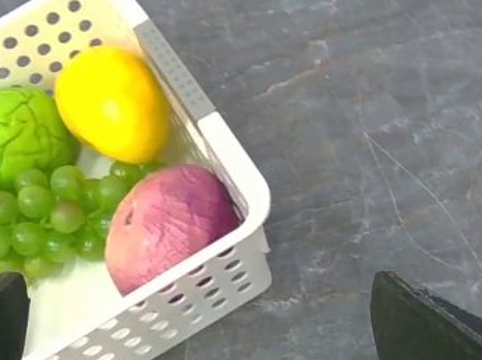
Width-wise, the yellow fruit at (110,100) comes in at 0.052 metres.
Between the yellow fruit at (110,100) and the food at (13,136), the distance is 0.072 metres.
